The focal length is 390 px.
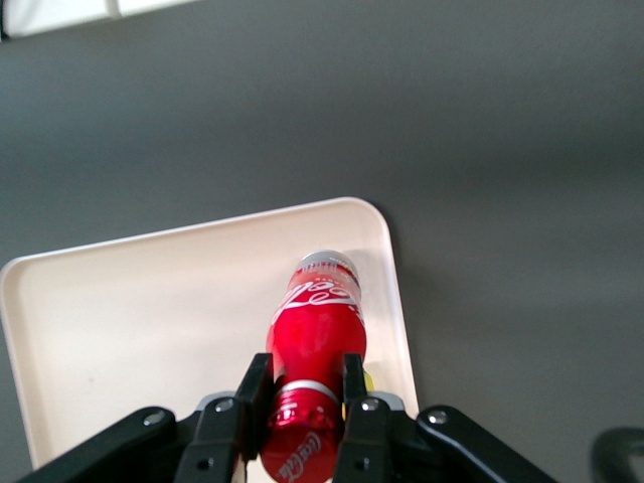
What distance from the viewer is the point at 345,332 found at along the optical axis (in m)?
0.170

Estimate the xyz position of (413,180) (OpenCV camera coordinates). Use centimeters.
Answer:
(7.2, -5.1, 32.2)

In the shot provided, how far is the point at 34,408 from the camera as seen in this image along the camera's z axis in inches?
15.04

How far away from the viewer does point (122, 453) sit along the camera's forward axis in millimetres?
90

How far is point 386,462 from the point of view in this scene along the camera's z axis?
3.05 inches

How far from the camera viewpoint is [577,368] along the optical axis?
1.032ft

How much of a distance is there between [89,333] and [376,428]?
36.7 centimetres

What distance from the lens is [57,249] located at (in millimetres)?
368

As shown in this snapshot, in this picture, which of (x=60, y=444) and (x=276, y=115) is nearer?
(x=276, y=115)

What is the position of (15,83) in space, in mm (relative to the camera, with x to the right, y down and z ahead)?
(-293, -150, 363)

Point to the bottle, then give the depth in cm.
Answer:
(314, 348), 15.5 cm

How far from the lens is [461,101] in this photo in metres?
0.313

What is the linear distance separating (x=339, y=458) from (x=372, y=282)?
0.834ft

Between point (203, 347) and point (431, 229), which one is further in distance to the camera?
point (203, 347)

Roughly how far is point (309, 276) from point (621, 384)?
0.932ft

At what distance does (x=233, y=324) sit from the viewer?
34.9 centimetres
